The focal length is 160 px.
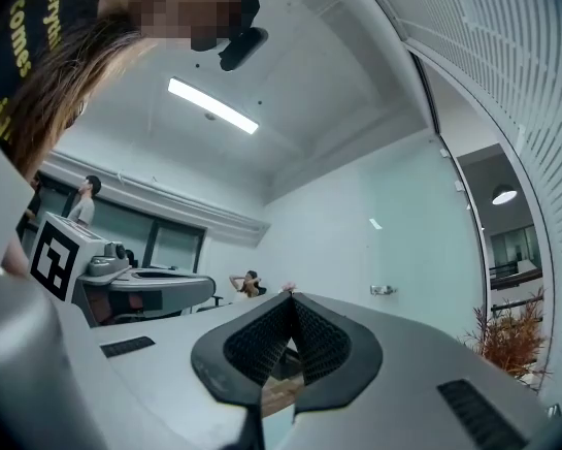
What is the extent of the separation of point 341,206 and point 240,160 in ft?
7.331

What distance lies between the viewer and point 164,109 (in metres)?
1.790

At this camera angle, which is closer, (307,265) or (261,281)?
(307,265)

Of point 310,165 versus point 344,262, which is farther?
point 310,165

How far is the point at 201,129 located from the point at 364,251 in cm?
299.3

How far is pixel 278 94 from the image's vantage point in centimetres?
176.4

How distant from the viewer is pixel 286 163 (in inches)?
116.77

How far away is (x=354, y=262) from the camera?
1487 millimetres

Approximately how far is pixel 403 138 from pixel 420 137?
17.7cm

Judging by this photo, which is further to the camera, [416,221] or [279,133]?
[279,133]

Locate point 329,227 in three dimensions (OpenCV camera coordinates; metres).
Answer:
(0.587, 0.036, 1.835)

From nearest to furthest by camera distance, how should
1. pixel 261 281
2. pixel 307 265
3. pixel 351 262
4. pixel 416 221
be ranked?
pixel 416 221 < pixel 351 262 < pixel 307 265 < pixel 261 281

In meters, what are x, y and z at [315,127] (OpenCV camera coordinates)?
(0.550, -1.611, 2.252)

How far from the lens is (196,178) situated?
2478 millimetres

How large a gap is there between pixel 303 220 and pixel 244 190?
4.802 feet

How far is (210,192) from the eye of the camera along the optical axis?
8.596ft

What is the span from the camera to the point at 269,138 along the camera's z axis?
2424 millimetres

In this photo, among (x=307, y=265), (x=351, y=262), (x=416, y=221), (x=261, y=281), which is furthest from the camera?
(x=261, y=281)

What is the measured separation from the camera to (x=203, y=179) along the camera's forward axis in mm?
2553

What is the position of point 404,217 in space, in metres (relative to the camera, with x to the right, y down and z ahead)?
(1.079, -0.052, 1.130)

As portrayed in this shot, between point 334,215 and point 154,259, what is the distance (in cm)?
288.8

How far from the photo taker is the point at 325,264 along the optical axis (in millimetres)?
1779

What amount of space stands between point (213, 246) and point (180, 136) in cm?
206.4
